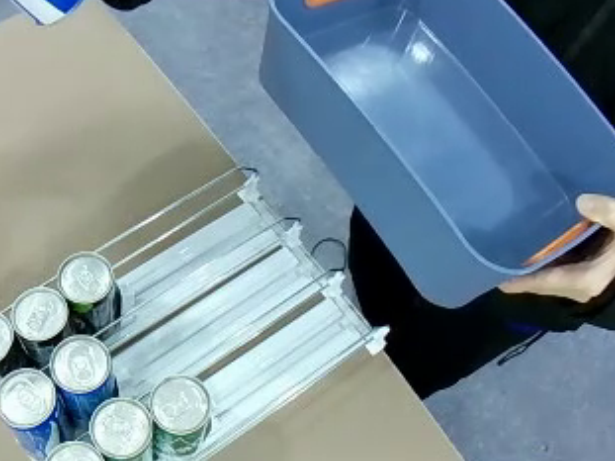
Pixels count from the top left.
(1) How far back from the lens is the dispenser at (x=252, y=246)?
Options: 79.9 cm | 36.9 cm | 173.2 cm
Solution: 79.9 cm
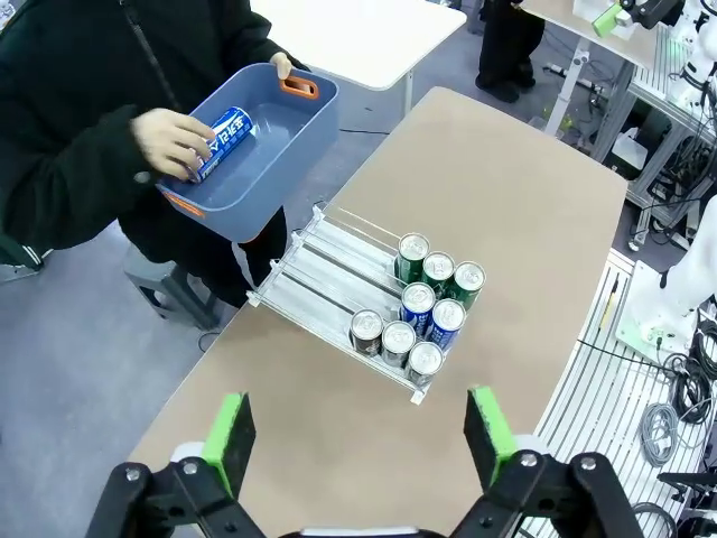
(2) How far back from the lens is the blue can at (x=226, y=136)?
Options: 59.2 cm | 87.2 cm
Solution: 59.2 cm
